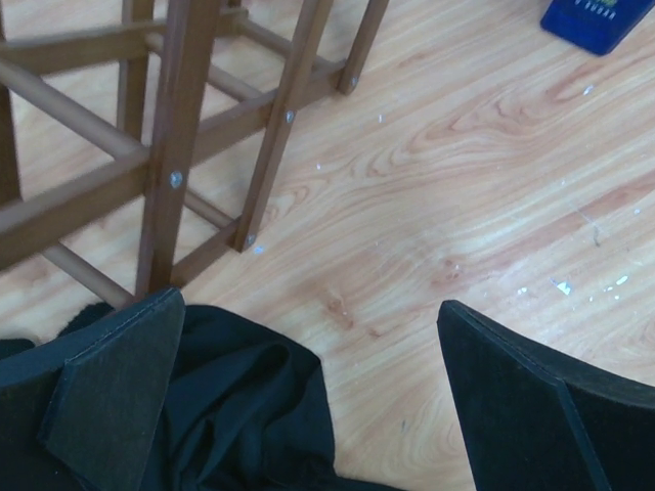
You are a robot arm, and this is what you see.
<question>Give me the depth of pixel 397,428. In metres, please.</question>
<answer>Its depth is about 0.322 metres.</answer>
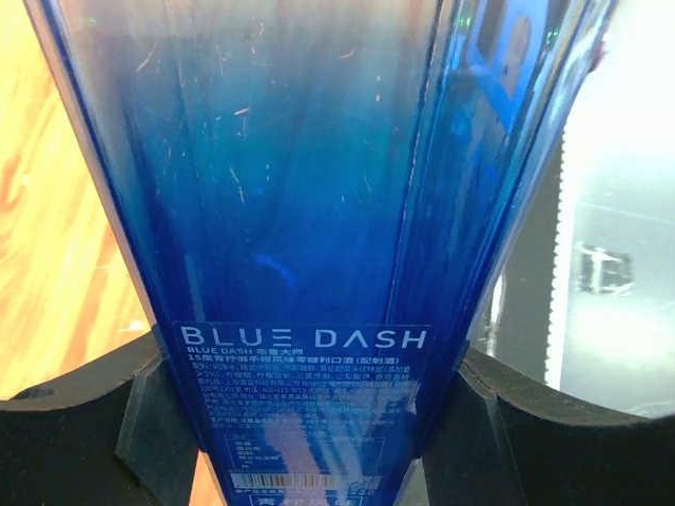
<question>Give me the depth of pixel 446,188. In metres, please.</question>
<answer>Its depth is about 0.068 metres.</answer>
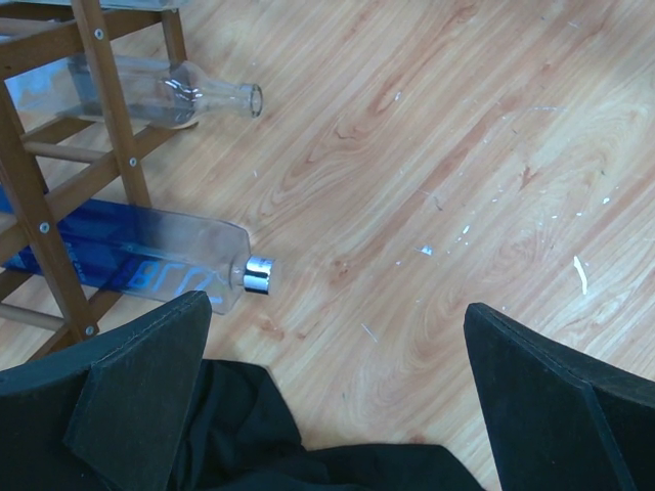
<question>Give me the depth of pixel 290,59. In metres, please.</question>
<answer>Its depth is about 0.477 metres.</answer>
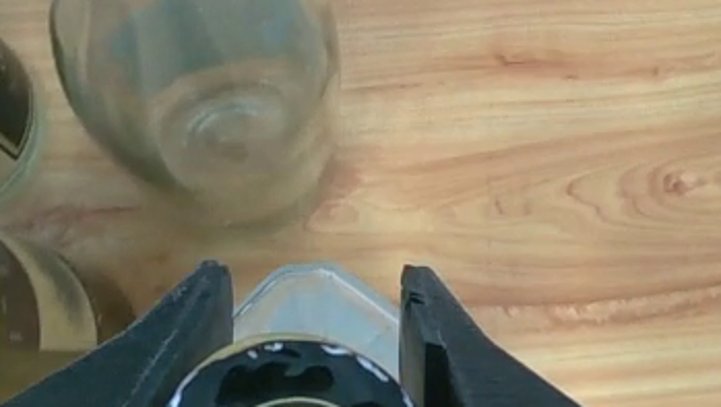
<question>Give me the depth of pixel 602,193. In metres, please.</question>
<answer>Its depth is about 0.396 metres.</answer>
